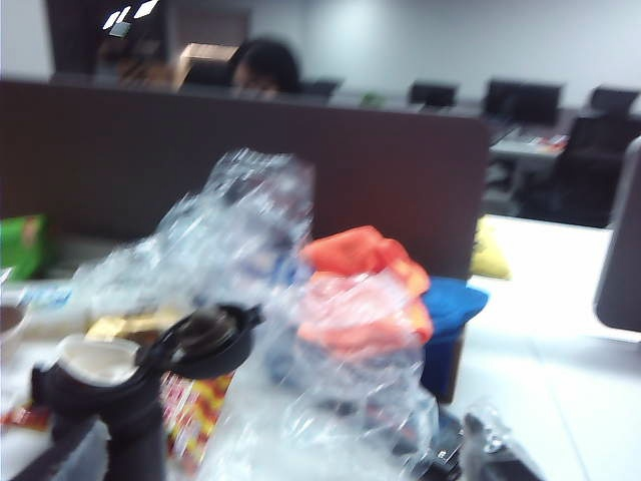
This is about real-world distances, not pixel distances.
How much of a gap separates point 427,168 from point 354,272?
0.739ft

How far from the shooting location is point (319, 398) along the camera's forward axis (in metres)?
0.44

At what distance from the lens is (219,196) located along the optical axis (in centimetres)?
56.3

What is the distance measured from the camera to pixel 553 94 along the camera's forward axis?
3818mm

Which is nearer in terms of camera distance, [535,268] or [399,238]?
[399,238]

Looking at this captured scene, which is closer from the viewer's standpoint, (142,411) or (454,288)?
(142,411)

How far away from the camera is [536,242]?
124.9 centimetres

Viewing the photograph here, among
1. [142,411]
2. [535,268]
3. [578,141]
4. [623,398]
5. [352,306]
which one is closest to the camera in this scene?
[142,411]

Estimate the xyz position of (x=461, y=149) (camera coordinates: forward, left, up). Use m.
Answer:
(0.706, -0.209, 0.138)

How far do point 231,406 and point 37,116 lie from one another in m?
0.62

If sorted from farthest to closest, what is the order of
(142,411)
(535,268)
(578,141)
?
1. (578,141)
2. (535,268)
3. (142,411)

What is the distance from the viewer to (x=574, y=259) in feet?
3.73

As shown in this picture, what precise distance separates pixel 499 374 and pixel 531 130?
3.81 meters

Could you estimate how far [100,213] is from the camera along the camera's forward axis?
0.84 metres

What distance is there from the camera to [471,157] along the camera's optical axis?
708mm

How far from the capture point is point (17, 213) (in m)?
0.85

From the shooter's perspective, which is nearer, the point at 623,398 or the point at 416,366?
the point at 416,366

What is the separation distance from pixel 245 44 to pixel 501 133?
3165mm

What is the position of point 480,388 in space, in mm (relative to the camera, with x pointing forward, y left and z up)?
(609, -205, -199)

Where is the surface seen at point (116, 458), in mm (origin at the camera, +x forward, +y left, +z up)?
(258, 118, -124)

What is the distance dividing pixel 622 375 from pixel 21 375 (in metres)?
0.80

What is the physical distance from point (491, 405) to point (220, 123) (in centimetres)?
57.5

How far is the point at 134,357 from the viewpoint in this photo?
0.27 m
